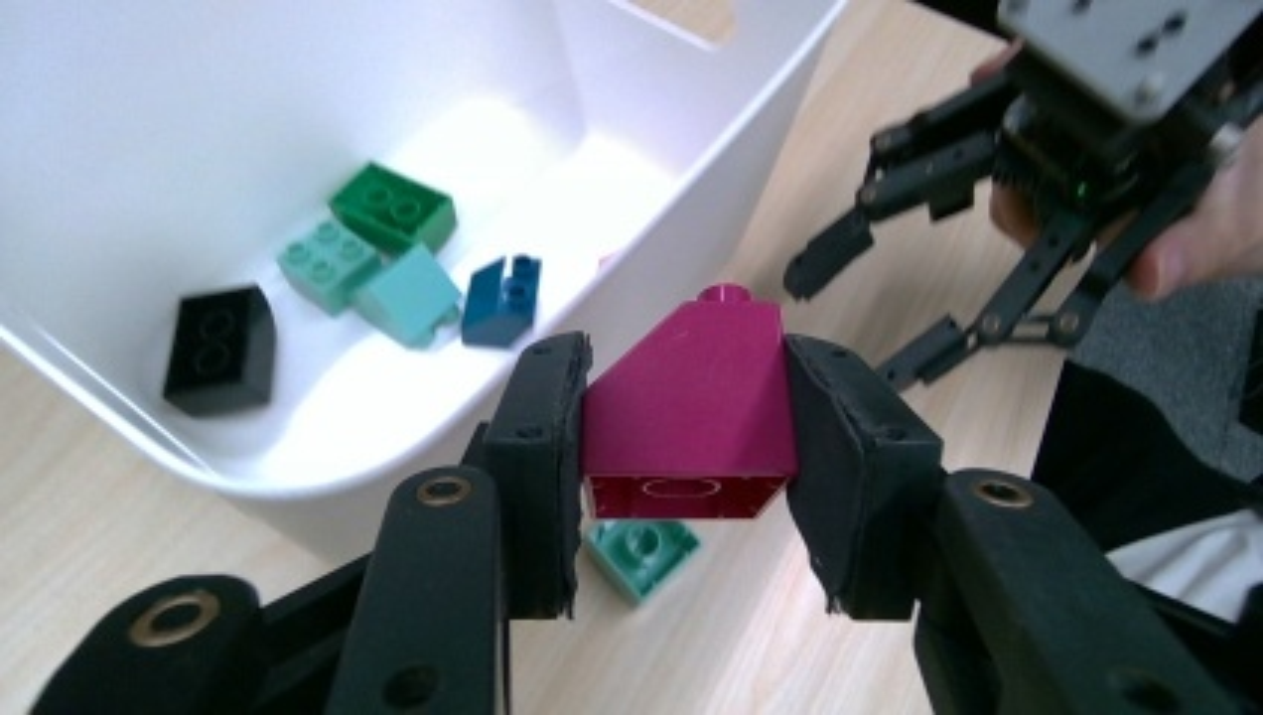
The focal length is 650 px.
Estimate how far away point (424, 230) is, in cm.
28.7
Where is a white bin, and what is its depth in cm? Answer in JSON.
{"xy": [198, 111], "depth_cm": 23.0}
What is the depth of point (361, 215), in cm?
28.6
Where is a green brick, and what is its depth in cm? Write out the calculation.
Location: (400, 215)
Edges: (339, 191), (449, 238)
Size in the image = √((449 − 339)² + (238 − 191)²) = 120 px
True size ≈ 5.3 cm
Depth = focal length × true size ÷ size in the image = 650 × 5.3 ÷ 120 = 28.7 cm
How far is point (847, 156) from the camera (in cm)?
39.0
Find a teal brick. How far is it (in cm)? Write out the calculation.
Location: (332, 260)
Edges: (302, 292), (353, 237)
Size in the image = √((353 − 302)² + (292 − 237)²) = 75 px
True size ≈ 3.2 cm
Depth = focal length × true size ÷ size in the image = 650 × 3.2 ÷ 75 = 27.7 cm
